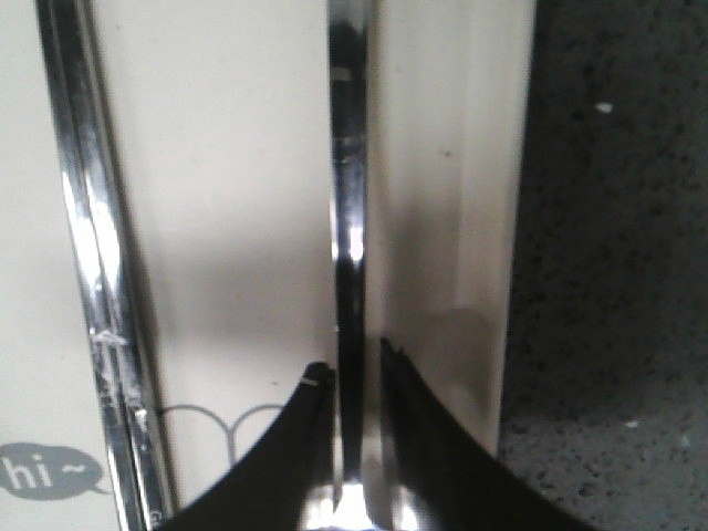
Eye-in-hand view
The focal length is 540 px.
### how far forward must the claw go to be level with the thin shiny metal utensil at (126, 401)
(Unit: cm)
~1.4 cm

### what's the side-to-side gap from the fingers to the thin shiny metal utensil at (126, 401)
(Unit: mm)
left: 58 mm

